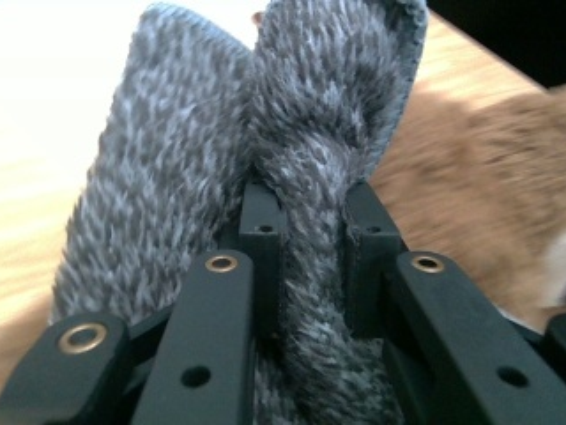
nearer of pixel x=513, y=87 and pixel x=289, y=131: Pixel x=289, y=131.
d(pixel x=115, y=324, pixel x=303, y=227): 47 mm.
pixel x=236, y=163 observed depth: 112 mm.
pixel x=15, y=280 ↔ pixel x=236, y=163 distance: 155 mm.
larger camera distance pixel x=115, y=324 or pixel x=329, y=409: Pixel x=329, y=409.
pixel x=303, y=227 depth from viewpoint: 94 mm.
